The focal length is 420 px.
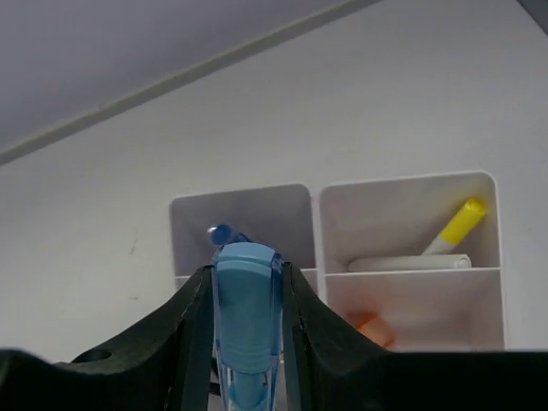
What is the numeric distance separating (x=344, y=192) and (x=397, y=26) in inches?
11.58

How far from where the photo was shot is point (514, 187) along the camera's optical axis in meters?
0.344

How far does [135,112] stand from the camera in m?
0.506

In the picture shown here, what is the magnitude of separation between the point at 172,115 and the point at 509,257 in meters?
0.369

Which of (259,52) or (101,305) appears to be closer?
(101,305)

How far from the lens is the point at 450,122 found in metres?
0.386

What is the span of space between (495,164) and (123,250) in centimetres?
35.6

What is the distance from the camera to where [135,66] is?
512mm

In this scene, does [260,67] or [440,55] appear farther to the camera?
[260,67]

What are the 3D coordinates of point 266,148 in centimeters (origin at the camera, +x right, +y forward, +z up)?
(-0.8, 42.9, 5.8)

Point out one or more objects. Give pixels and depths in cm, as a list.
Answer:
- blue marker (245, 331): 14.6 cm
- yellow-tipped pen (458, 225): 23.6 cm
- white containers (411, 190): 23.7 cm

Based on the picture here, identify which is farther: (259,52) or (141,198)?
(259,52)

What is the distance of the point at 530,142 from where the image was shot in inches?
14.07

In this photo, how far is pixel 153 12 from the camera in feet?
1.521

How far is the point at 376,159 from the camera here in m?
0.389

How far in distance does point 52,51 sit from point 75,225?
7.79 inches

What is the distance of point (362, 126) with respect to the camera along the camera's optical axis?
409 mm

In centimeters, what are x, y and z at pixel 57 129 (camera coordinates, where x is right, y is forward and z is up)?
(-28.1, 53.8, 9.9)
